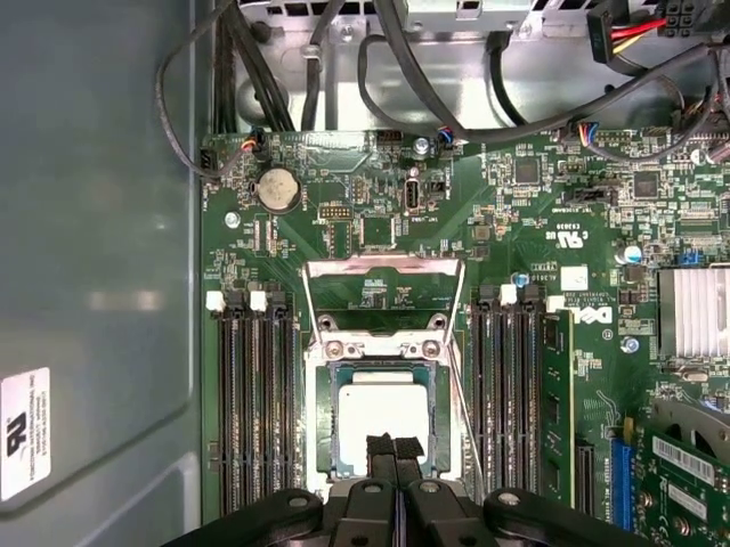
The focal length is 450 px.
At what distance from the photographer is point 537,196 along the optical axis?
0.728ft

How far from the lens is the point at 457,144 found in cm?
22.3

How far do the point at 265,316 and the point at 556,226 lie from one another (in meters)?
0.149

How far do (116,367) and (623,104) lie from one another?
10.42 inches

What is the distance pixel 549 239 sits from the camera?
8.71 inches

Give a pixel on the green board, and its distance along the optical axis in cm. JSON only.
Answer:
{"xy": [341, 188], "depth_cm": 22.5}

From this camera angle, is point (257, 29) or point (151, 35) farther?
point (257, 29)

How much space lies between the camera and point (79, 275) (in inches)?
5.41

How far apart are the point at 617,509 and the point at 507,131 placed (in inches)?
7.45

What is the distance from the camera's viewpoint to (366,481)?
112mm

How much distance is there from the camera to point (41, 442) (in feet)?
0.397

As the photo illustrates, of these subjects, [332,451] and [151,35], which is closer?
[151,35]

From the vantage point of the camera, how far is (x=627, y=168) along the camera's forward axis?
22.0cm

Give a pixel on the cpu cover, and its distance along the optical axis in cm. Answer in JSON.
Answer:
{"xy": [383, 262], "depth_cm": 22.3}

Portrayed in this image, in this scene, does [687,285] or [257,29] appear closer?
[687,285]

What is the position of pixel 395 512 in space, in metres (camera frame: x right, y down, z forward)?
(0.007, 0.051, 0.098)

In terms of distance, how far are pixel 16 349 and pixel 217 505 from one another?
0.145m

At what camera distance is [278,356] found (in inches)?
8.75

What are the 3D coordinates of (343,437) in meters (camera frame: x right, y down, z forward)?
(-0.010, 0.075, 0.214)
